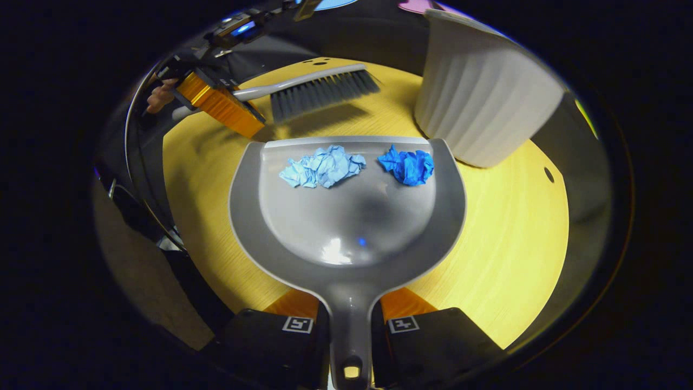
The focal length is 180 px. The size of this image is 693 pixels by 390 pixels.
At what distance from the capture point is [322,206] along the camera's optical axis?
15.8cm

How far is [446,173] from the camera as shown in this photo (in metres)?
0.14

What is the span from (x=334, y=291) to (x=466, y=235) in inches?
6.09

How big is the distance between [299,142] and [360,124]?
0.386 feet

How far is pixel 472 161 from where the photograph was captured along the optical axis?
0.17 meters

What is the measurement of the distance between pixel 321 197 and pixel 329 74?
15.5 cm

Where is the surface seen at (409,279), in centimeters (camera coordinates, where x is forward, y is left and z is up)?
(10.2, -4.3, -6.2)

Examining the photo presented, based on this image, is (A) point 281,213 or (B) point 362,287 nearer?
(B) point 362,287

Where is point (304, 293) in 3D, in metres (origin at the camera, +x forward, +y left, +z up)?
(0.104, 0.031, -0.076)

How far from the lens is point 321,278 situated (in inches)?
4.68

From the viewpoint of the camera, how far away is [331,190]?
0.533 ft

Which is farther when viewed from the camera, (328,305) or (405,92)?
(405,92)

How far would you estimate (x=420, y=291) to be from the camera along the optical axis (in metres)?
0.14

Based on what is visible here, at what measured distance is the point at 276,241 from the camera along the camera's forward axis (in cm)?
14.3

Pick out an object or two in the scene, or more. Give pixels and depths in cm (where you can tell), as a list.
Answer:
- white ribbed garbage bin (481, 103)
- yellow wooden table (514, 227)
- grey dustpan (346, 216): 15.4 cm

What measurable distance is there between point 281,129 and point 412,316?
0.29 meters

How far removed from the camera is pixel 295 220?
0.15m

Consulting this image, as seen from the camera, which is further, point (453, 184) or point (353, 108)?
point (353, 108)
